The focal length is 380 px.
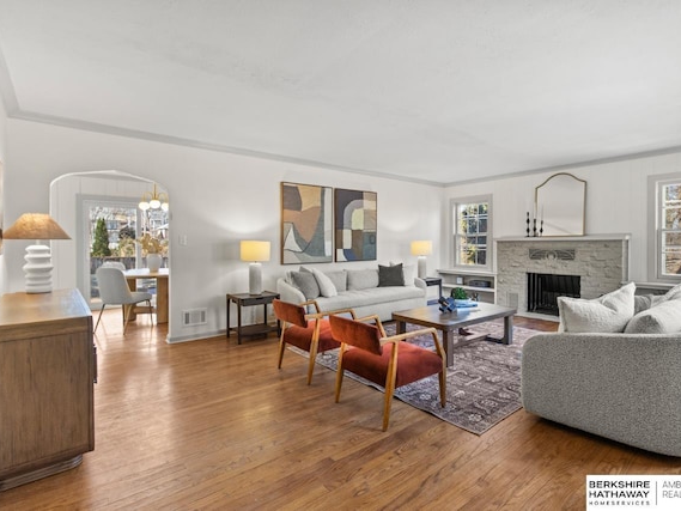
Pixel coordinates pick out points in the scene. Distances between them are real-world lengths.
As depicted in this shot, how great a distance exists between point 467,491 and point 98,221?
7.35m

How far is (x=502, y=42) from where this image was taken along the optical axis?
2.46m

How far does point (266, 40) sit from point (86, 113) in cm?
239

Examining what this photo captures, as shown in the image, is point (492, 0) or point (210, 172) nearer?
point (492, 0)

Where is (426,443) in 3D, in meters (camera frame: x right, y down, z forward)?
(0.54, 1.18, 2.39)

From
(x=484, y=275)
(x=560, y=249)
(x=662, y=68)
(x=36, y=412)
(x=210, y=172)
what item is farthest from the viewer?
(x=484, y=275)

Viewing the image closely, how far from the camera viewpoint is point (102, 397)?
122 inches

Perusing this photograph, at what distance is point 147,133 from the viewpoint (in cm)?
439

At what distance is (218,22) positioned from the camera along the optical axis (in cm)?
225

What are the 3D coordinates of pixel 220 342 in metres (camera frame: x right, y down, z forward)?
(-1.49, 1.09, 4.76)

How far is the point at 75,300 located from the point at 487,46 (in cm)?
334

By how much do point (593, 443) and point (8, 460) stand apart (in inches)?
130

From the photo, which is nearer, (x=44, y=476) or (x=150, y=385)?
(x=44, y=476)

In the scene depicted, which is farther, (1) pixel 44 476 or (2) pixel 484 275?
(2) pixel 484 275

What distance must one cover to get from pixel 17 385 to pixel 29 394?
0.23 feet

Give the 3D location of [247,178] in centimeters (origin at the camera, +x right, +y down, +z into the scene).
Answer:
(-130, -107, 531)

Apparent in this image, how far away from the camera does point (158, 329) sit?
5.51m

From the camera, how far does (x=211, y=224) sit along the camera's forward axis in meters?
5.00

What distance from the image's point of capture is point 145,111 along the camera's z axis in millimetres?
3713

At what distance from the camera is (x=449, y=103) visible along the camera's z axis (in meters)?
3.53

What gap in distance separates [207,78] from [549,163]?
17.6ft

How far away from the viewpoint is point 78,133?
13.3 feet

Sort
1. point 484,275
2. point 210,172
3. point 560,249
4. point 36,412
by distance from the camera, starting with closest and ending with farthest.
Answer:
1. point 36,412
2. point 210,172
3. point 560,249
4. point 484,275
